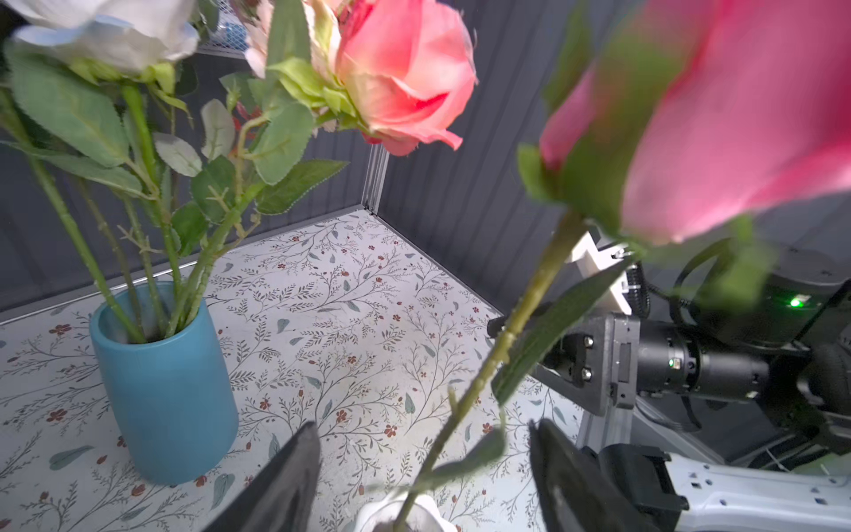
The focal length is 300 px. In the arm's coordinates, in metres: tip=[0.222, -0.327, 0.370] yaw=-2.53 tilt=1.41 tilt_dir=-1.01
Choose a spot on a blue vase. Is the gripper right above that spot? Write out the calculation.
Blue vase: pixel (166, 383)
Spot straight below the gripper: below the image
Gap right in the image ≈ -0.169 m
Gap up in the image ≈ 0.102 m
Image right, in the arm's axes = (cos(yaw), sin(yaw)) = (cos(-2.53), sin(-2.53)) = (-0.819, -0.574)
Image up, in the arm's axes = (-sin(yaw), cos(yaw)) = (0.574, -0.819)
Move = gap right × image right + gap up × image up = -0.169 × (-0.819, -0.574) + 0.102 × (0.574, -0.819) = (0.197, 0.013) m
New position = tip + move = (0.222, -0.327) + (0.197, 0.013) = (0.419, -0.314) m
Length of the move = √(0.197² + 0.013²) = 0.197 m
Lined up (within 0.02 m)? 0.197 ≥ 0.02, so no
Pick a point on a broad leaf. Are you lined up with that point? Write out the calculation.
Broad leaf: pixel (279, 196)
Spot straight below the gripper: below the image
Gap right in the image ≈ -0.087 m
Gap up in the image ≈ 0.120 m
Image right, in the arm's axes = (cos(yaw), sin(yaw)) = (cos(-2.53), sin(-2.53)) = (-0.819, -0.574)
Image up, in the arm's axes = (-sin(yaw), cos(yaw)) = (0.574, -0.819)
Move = gap right × image right + gap up × image up = -0.087 × (-0.819, -0.574) + 0.120 × (0.574, -0.819) = (0.140, -0.048) m
New position = tip + move = (0.222, -0.327) + (0.140, -0.048) = (0.362, -0.375) m
Length of the move = √(0.140² + (-0.048)²) = 0.148 m
Lined up (within 0.02 m)? 0.148 ≥ 0.02, so no
